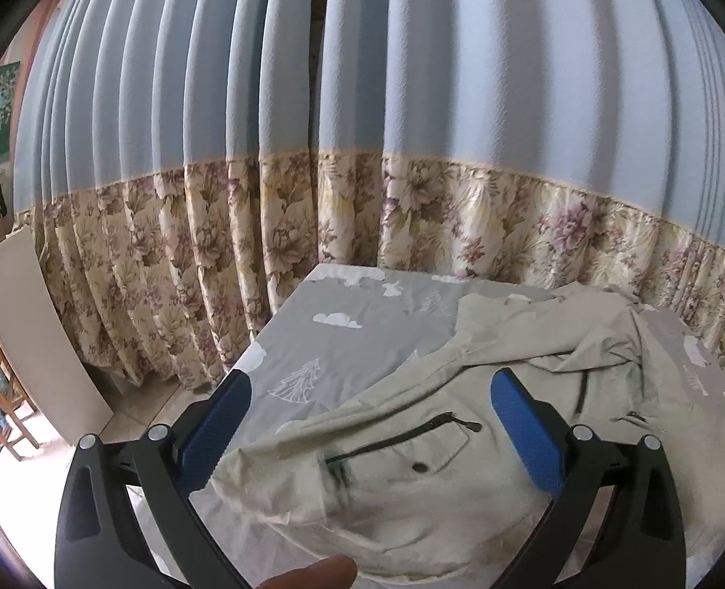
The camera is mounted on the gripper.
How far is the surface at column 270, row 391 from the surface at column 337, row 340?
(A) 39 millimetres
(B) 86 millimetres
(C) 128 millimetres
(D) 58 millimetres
C

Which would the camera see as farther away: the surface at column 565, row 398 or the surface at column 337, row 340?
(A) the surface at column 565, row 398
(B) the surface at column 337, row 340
B

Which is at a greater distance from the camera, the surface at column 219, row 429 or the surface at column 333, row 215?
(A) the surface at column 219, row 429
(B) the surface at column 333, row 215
B

